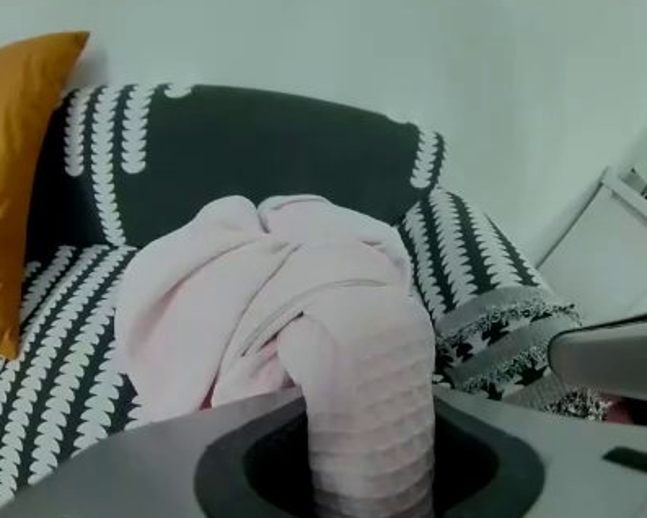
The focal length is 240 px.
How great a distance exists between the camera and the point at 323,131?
0.419m

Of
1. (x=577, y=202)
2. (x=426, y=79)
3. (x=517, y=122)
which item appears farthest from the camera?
(x=577, y=202)

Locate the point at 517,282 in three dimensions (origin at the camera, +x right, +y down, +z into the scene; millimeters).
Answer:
(270, 33, 280)

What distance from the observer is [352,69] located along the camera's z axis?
399mm

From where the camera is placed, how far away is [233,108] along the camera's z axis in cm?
38.1

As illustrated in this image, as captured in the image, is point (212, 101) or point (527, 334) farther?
point (212, 101)

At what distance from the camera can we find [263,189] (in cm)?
44.3

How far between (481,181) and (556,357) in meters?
0.662

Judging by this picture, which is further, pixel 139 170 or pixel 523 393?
pixel 139 170

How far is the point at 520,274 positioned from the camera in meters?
0.289

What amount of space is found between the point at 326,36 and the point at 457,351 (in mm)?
583

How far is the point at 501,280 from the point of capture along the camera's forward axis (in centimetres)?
29.2

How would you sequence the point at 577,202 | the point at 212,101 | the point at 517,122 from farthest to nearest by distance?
the point at 577,202, the point at 517,122, the point at 212,101

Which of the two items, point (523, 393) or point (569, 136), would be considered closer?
point (523, 393)

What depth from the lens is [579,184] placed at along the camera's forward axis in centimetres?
62.6

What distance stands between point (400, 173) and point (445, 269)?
0.217m

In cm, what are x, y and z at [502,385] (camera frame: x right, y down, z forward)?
(22.6, 16.5, 24.3)

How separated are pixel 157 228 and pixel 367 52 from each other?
0.518m

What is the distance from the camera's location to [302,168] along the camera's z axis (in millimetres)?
437

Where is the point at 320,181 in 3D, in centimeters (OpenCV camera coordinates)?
(-0.8, -14.5, 45.1)

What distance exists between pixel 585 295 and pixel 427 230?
0.995 m

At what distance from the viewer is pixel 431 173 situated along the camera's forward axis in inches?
18.57

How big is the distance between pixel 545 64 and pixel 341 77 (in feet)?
1.697
